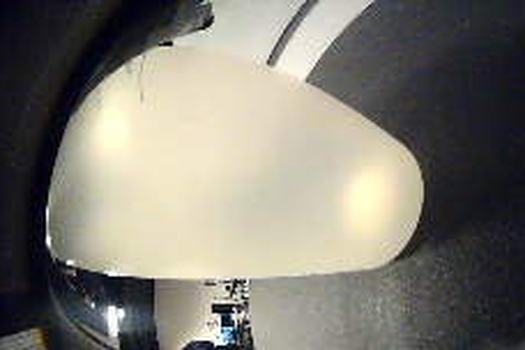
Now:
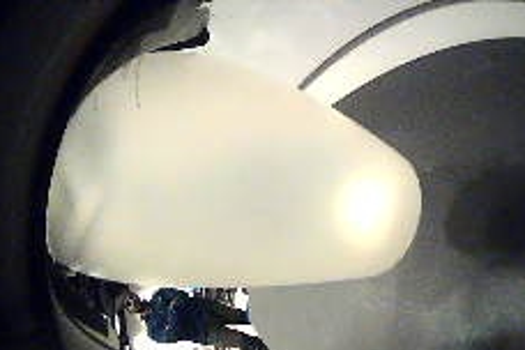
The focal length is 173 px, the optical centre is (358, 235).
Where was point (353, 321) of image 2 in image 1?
[289, 317]
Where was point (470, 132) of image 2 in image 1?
[346, 80]
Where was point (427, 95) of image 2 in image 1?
[323, 78]
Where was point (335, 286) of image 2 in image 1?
[279, 287]
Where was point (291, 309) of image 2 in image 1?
[265, 324]
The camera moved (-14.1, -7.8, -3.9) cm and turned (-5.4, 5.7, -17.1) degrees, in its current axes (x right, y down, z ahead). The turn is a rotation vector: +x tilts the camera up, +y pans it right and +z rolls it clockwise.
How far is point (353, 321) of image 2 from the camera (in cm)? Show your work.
Same point in image 1: (289, 317)
Lens distortion: too large to triangulate
Depth by eye ≈ 26.0 cm
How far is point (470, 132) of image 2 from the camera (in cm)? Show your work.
Same point in image 1: (346, 80)
Lens distortion: too large to triangulate
Depth by eye ≈ 21.3 cm
